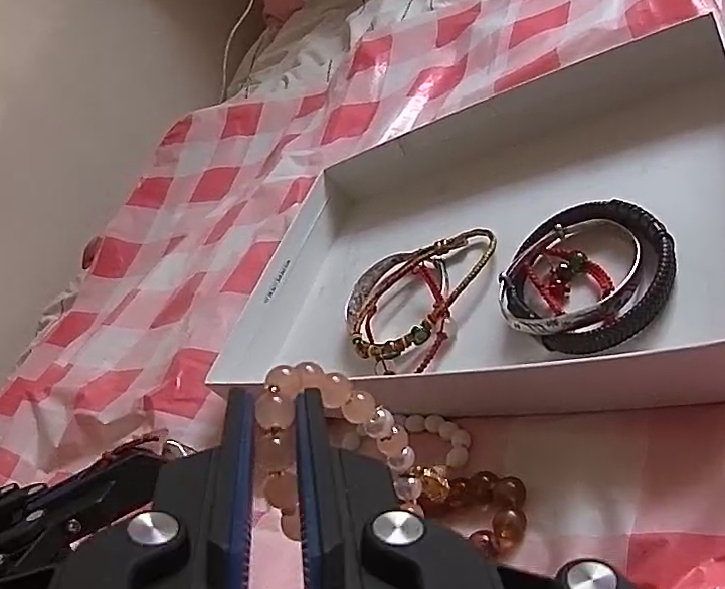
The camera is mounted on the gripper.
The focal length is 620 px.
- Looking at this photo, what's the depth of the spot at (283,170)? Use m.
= 0.589
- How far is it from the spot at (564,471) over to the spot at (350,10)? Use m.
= 0.880
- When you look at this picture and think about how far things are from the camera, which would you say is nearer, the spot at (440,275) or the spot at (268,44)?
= spot at (440,275)
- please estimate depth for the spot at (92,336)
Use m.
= 0.572
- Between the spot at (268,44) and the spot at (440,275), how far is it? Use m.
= 0.856
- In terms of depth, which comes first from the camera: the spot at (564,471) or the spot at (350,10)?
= spot at (564,471)
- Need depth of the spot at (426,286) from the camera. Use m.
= 0.329
